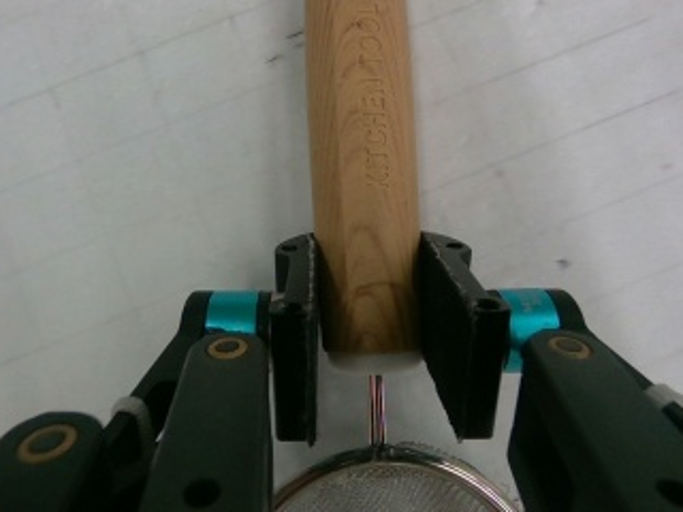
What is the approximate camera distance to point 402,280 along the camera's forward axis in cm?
8.4

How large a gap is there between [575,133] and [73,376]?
0.132 metres

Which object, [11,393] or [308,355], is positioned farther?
[11,393]

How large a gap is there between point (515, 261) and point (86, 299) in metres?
0.102

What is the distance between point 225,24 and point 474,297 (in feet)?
0.295

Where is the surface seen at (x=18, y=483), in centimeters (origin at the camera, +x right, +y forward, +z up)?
(-3.0, 4.1, -2.1)

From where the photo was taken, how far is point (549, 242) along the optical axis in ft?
0.367

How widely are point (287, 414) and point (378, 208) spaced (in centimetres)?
3.9

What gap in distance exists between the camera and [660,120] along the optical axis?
0.115 metres

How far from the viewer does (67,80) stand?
109 millimetres

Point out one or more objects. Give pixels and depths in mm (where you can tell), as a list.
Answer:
- small metal mesh strainer [385, 485]
- wooden handle [363, 161]: 85 mm

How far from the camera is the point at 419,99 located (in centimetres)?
11.2

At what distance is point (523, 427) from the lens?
64mm

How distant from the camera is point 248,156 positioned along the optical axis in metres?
0.110

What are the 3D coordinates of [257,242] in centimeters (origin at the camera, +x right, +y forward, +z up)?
(-2.0, 10.9, 0.3)

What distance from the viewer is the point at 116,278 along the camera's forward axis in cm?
10.7
